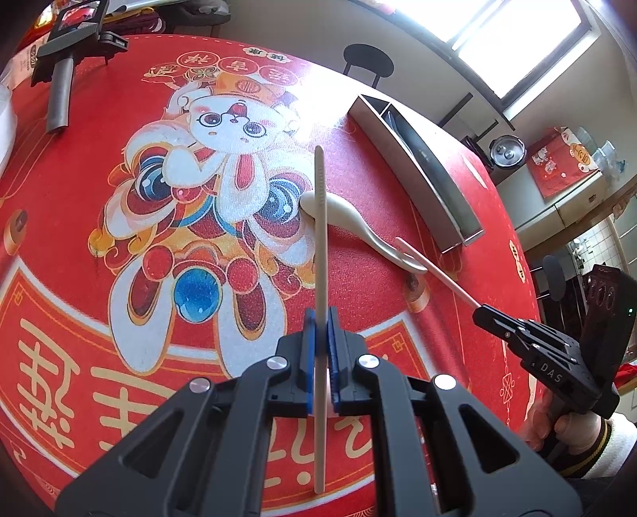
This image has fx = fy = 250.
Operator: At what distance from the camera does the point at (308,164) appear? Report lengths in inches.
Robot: 10.2 in.
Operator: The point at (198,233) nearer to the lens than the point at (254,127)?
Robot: Yes.
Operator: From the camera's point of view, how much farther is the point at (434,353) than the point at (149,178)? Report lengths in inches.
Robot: 2.2 in.
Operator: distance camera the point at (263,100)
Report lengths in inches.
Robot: 11.0 in.
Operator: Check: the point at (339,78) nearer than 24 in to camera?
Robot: Yes.
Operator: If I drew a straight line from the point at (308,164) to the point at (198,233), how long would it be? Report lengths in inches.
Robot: 5.7 in.
